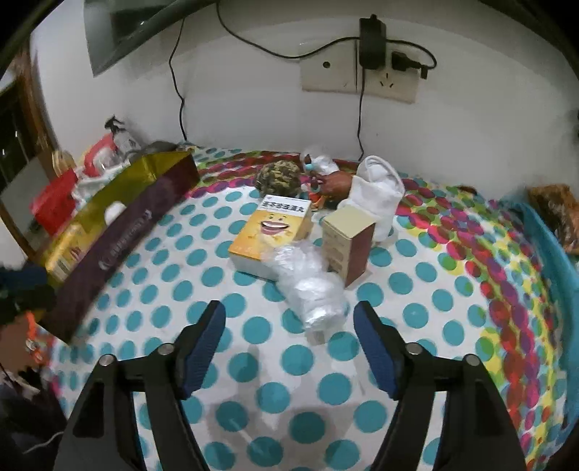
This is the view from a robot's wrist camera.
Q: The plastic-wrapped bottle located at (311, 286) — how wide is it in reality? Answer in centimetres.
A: 3.6 cm
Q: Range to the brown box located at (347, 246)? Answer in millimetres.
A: 148 mm
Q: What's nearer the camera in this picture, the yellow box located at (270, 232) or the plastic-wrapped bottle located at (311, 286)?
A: the plastic-wrapped bottle
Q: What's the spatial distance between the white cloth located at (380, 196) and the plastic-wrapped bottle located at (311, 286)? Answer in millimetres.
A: 94 mm
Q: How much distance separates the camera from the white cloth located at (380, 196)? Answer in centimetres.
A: 17.1 cm
